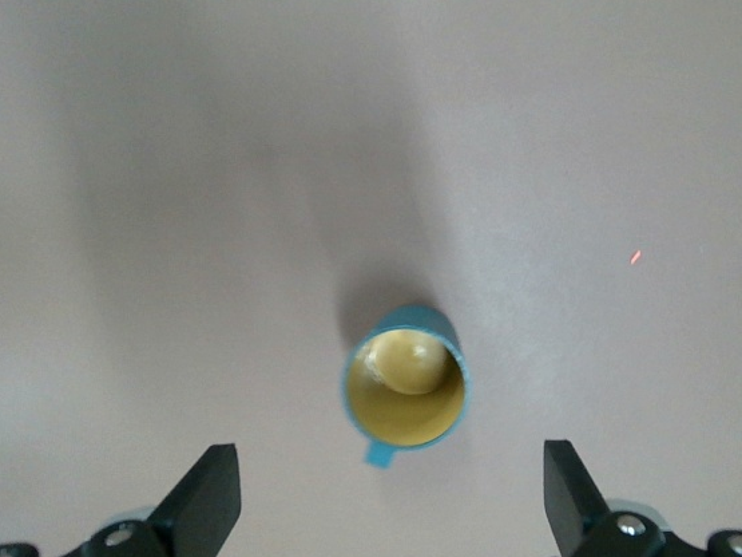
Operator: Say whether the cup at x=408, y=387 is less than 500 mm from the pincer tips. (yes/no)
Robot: yes
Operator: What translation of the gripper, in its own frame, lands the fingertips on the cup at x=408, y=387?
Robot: 1 mm to the left, then 69 mm down, then 242 mm forward
